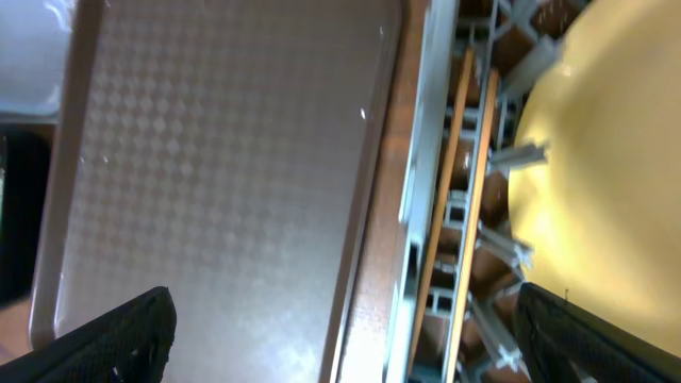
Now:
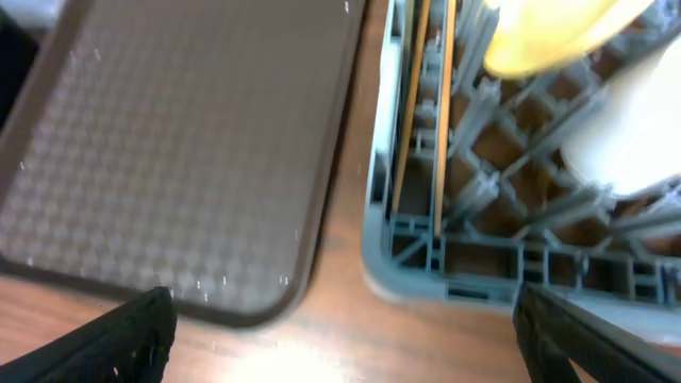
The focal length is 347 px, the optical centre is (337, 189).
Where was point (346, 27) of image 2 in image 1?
[363, 144]
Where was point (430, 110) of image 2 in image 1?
[450, 270]
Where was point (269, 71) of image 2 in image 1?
[281, 196]
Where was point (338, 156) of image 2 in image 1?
[355, 299]
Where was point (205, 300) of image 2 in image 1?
out of view
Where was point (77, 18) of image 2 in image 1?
[78, 117]
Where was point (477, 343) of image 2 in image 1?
out of view
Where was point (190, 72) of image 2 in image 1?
[201, 190]
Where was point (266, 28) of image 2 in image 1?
[275, 139]
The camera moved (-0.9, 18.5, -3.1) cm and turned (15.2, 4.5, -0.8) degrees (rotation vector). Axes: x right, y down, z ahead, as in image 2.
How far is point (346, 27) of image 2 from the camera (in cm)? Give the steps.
Same point in image 1: (363, 144)
Lens distortion: small
Without the rotation = (363, 144) rotated by (-15.2, -4.5, 0.8) degrees = (336, 237)
Disparity in y = 237 - 27 = 210 px
Pixels from centre = 237 - 189 = 48 px
Depth = (focal length * move down - pixels from centre * move ahead) / disparity = (347 * 18.5 - 48 * (-3.1)) / 210 = (6419.5 - (-148.8)) / 210 = 6568.3 / 210 = 31.3 cm
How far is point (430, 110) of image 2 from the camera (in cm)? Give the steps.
Same point in image 1: (450, 270)
Lens distortion: small
Without the rotation = (450, 270) rotated by (-15.2, -4.5, 0.8) degrees = (429, 374)
Disparity in y = 374 - 110 = 264 px
Pixels from centre = 374 - 189 = 185 px
Depth = (focal length * move down - pixels from centre * move ahead) / disparity = (347 * 18.5 - 185 * (-3.1)) / 264 = (6419.5 - (-573.5)) / 264 = 6993 / 264 = 26.5 cm
